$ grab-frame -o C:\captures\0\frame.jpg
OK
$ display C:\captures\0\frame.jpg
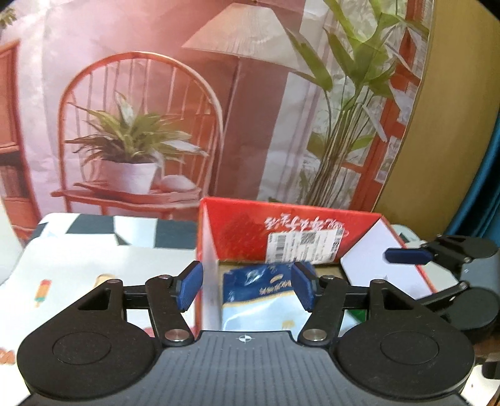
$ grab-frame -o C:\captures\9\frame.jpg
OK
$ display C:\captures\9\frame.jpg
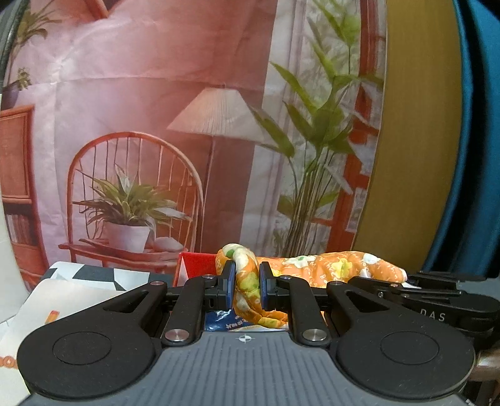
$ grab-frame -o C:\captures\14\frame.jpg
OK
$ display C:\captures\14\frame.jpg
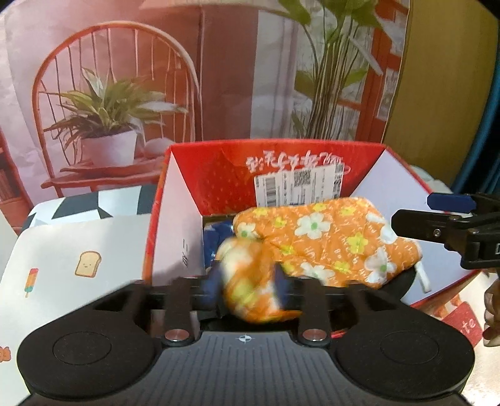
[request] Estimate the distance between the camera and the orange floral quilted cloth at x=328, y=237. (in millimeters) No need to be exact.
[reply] 222
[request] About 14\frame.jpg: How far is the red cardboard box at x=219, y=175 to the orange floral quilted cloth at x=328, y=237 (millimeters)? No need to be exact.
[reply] 153
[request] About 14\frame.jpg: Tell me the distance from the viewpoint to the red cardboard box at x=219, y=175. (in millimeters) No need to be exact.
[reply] 291
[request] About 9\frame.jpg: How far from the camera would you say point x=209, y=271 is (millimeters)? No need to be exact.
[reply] 404
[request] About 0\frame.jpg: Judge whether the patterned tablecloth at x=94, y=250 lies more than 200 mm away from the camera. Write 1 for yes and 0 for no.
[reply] 1
